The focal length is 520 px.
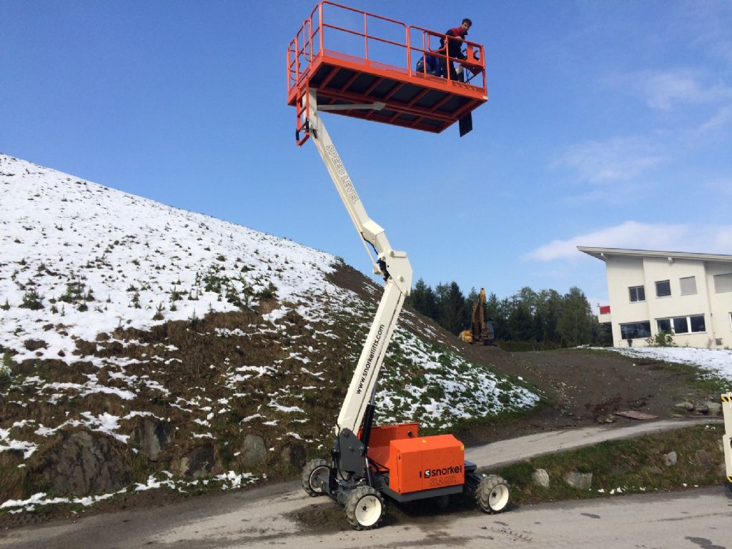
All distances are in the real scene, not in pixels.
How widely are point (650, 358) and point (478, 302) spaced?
10706mm

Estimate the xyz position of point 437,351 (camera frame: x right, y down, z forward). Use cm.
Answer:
(310, 331, 2255)

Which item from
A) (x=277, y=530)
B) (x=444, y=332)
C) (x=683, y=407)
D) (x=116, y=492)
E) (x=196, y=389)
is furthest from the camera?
(x=444, y=332)

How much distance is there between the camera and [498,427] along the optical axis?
17.7 m

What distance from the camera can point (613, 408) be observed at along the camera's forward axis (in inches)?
850

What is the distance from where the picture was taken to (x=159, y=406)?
13352mm

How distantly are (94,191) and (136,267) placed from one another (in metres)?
13.0

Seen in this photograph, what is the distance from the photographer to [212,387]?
1475cm

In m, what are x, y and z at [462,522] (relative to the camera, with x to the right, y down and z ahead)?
(1.71, 4.38, 9.24)

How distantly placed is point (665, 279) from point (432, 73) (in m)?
37.6

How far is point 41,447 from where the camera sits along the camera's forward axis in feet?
35.7

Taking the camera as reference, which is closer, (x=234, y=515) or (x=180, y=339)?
(x=234, y=515)

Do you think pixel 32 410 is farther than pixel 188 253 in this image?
No

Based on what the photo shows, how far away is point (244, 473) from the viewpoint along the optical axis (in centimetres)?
1236

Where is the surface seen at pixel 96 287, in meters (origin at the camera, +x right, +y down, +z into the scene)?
(-9.47, 0.47, 18.39)

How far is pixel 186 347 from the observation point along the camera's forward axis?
637 inches

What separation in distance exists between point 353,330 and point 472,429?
21.1 ft

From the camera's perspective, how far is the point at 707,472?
1262cm

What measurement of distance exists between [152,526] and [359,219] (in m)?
6.67

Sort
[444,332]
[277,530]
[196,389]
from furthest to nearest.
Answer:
[444,332], [196,389], [277,530]

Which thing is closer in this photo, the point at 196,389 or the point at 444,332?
the point at 196,389

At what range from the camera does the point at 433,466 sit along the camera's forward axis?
9.12m

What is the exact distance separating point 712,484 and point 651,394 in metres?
12.6
